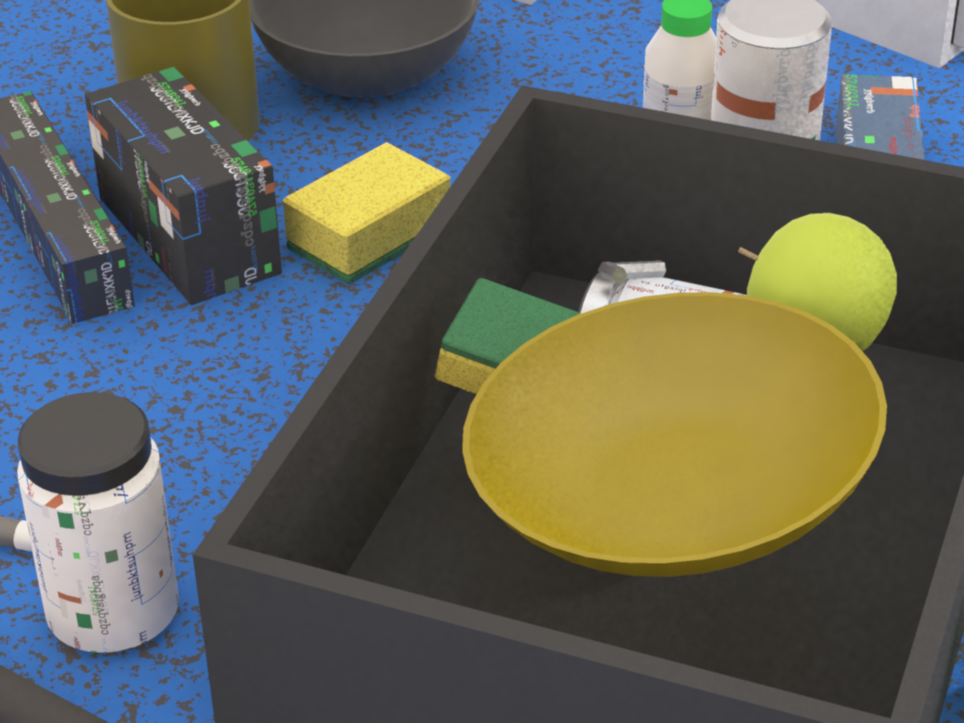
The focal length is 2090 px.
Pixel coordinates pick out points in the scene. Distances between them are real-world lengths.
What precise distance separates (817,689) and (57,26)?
776mm

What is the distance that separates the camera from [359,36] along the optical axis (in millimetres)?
1433

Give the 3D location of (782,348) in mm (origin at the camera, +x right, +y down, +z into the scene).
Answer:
(141, -6, 980)

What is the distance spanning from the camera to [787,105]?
1215 mm

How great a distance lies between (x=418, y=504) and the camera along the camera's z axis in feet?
3.483

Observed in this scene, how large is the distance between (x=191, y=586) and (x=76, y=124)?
445 millimetres

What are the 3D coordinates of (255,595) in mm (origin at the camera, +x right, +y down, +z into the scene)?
(-94, 97, 866)

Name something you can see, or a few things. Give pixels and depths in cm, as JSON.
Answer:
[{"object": "hex key", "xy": [631, 270], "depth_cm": 108.4}, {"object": "jar", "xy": [97, 521], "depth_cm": 92.8}]

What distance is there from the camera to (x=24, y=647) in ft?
3.247

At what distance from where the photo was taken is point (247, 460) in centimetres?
109.4

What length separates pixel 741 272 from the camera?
3.826 ft

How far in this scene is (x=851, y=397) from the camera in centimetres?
94.1

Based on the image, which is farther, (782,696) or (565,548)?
(565,548)

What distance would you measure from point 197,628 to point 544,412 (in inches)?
7.71

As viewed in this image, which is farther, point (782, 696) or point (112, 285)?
point (112, 285)

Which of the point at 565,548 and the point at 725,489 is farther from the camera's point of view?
the point at 725,489

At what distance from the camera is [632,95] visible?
1378mm

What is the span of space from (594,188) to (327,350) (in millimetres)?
175
